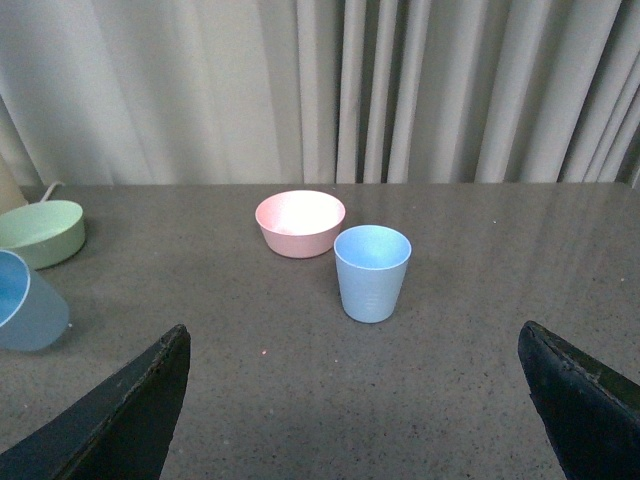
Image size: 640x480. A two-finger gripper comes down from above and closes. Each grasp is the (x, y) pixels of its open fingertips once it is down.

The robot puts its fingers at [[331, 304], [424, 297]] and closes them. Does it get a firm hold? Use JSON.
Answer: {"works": false, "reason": "slips"}

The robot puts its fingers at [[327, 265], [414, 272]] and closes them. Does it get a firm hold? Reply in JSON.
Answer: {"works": true}

